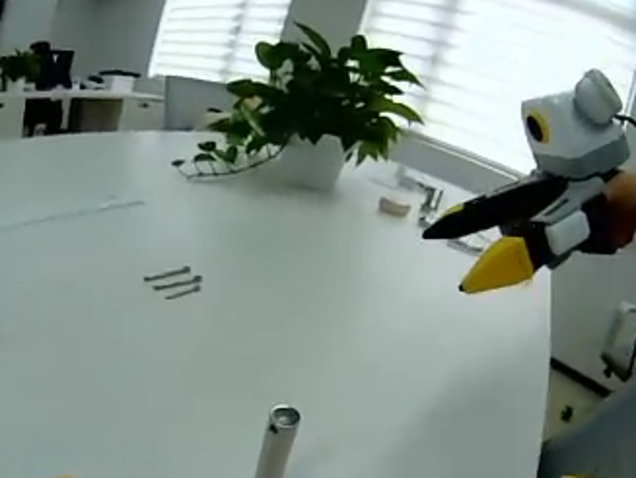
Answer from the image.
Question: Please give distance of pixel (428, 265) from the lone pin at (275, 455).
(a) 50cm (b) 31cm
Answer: a

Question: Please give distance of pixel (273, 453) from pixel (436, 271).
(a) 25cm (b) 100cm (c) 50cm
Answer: c

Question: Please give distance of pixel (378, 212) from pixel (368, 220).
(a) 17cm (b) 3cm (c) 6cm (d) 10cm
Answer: d

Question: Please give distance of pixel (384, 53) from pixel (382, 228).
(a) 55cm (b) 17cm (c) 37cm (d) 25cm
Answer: c

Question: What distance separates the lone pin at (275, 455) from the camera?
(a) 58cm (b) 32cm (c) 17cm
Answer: c

